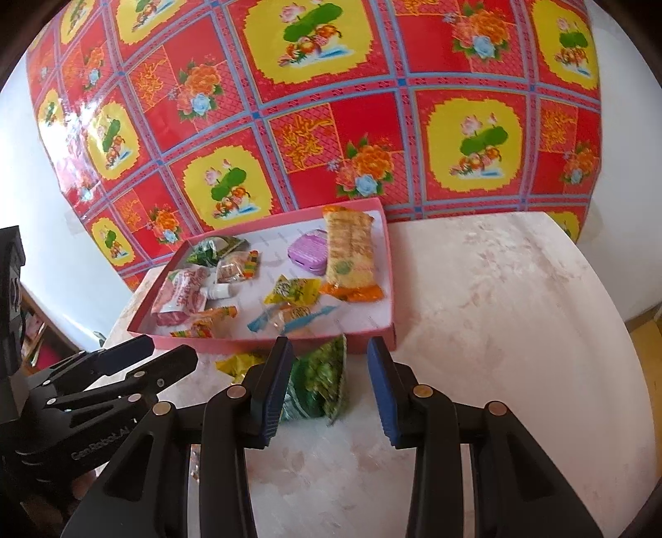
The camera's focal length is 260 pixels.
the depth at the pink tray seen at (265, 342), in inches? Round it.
Looks like 7 inches.
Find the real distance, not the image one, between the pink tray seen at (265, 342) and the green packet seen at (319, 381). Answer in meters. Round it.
Looks like 0.05 meters.
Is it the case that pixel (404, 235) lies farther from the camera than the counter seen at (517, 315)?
Yes.
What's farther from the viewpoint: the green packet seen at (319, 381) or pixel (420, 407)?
The green packet seen at (319, 381) is more distant.
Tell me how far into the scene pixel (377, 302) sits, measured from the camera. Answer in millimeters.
About 203 millimeters.
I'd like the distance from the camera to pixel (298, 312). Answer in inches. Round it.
I'd estimate 7 inches.
